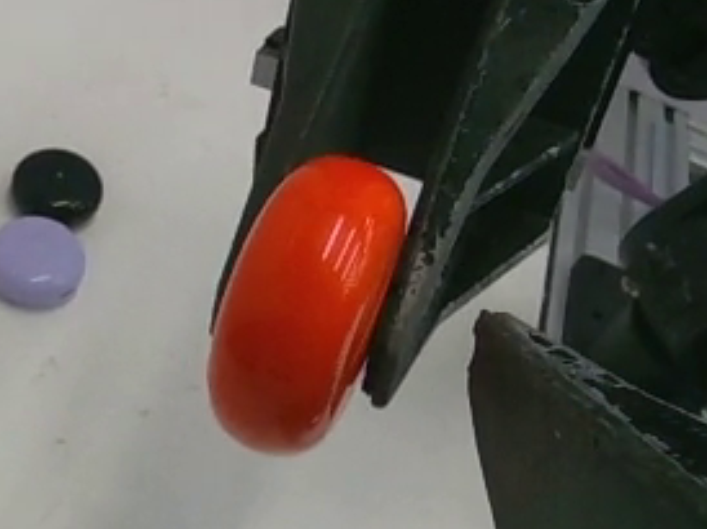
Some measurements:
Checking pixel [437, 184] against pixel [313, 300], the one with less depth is pixel [313, 300].
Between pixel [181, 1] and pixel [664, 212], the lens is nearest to pixel [664, 212].
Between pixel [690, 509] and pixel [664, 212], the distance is 44.3 centimetres.
